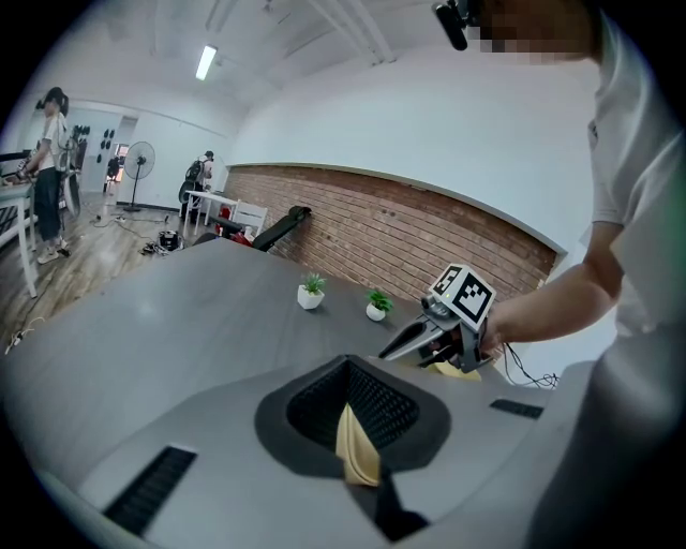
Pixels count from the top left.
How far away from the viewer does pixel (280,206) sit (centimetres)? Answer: About 182.6 centimetres.
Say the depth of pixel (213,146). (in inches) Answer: About 104.3 inches.
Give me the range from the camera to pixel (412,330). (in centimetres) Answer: About 26.3 centimetres.
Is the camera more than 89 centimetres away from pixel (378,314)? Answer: Nope.
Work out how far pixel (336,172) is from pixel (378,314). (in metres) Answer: About 1.400 metres.
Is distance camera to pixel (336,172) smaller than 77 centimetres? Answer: Nope.
